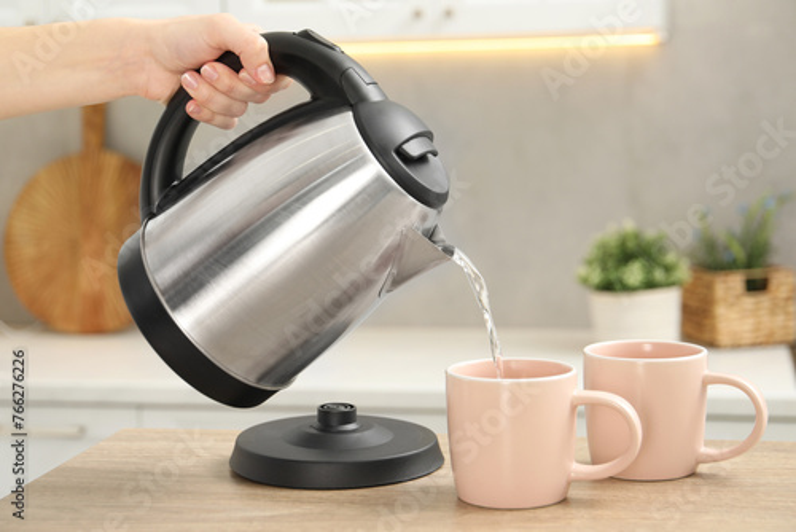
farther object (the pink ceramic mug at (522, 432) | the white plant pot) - the white plant pot
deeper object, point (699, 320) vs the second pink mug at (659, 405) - point (699, 320)
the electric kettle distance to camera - 1.008 m
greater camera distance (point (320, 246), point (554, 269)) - point (554, 269)
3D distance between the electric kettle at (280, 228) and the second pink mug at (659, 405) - 0.279 m
